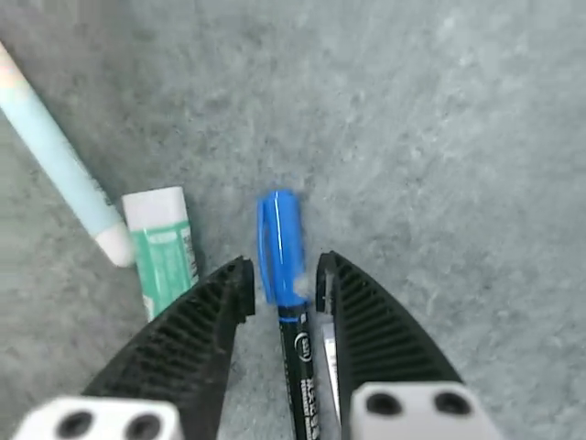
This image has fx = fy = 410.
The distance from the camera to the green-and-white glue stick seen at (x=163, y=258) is 0.136 m.
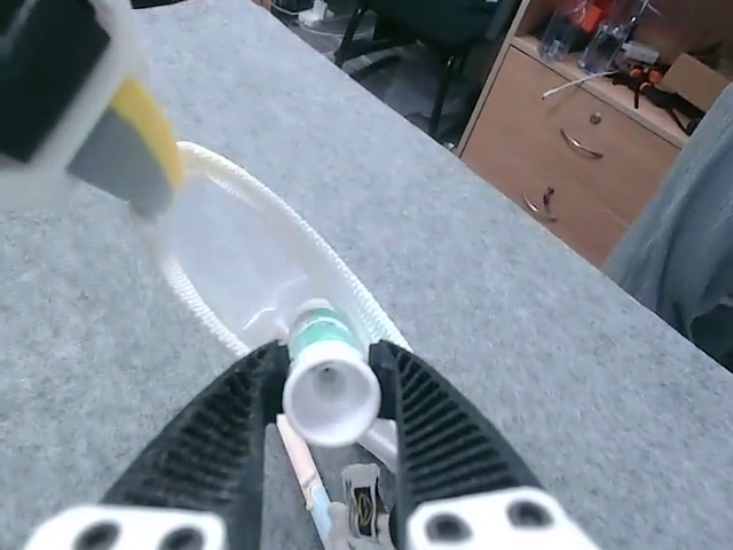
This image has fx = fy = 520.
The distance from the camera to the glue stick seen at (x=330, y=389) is 0.124 m.
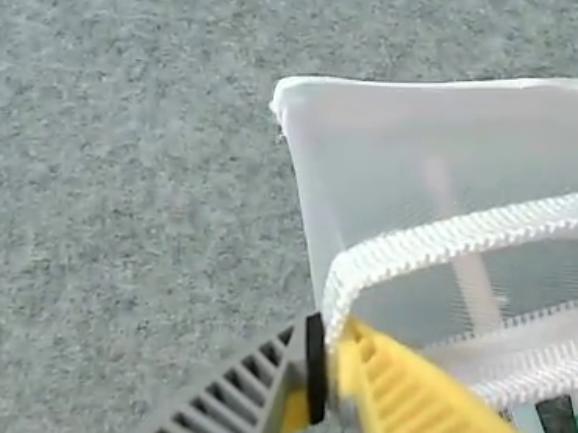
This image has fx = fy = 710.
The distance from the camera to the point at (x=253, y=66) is 0.336 m.
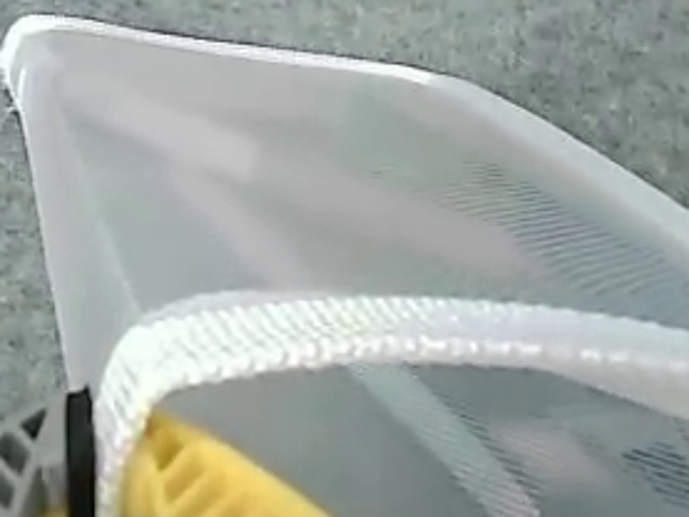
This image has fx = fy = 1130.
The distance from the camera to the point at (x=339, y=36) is 0.331 m.
